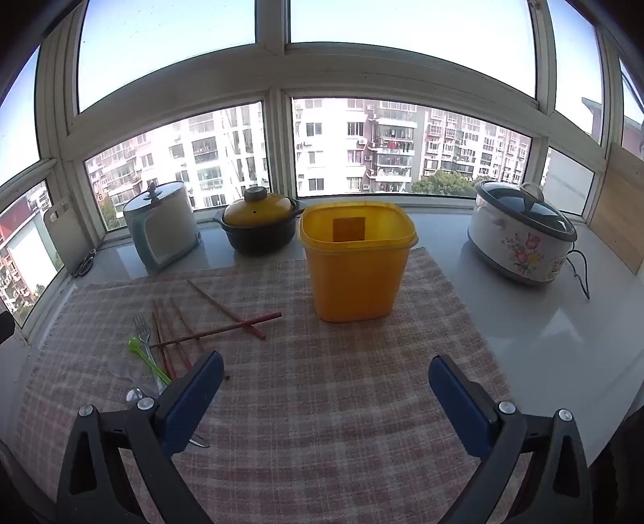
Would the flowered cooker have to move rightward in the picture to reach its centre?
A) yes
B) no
B
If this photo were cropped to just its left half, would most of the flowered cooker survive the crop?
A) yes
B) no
B
